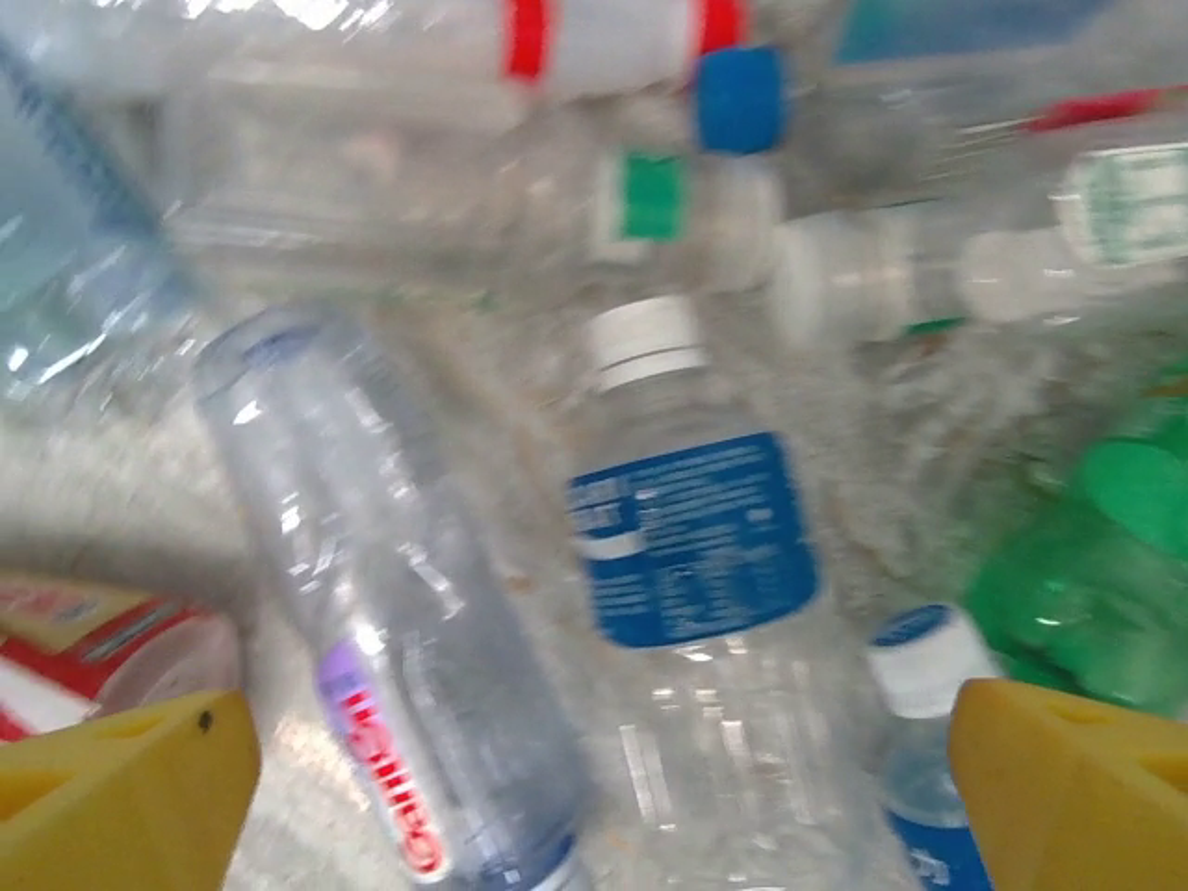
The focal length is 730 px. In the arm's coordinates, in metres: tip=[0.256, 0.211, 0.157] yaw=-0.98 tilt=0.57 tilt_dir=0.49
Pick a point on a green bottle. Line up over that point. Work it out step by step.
Green bottle: at (1086, 576)
Spot straight below the gripper: (574, 610)
Offset right in the picture ≈ 0.147 m
Offset up in the picture ≈ 0.010 m
Picture right, in the arm's axes = (cos(yaw), sin(yaw)) = (cos(-0.98), sin(-0.98)) = (0.557, -0.830)
Picture up, in the arm's axes = (-sin(yaw), cos(yaw)) = (0.830, 0.557)
Move = offset right × picture right + offset up × picture up = 0.147 × (0.557, -0.830) + 0.010 × (0.830, 0.557) = (0.090, -0.116) m
Goal = tip + move = (0.256, 0.211) + (0.090, -0.116) = (0.346, 0.095) m
Distance to move = √(0.090² + (-0.116)²) = 0.147 m
Lined up to begin with (within 0.02 m)? 0.147 ≥ 0.02, so no
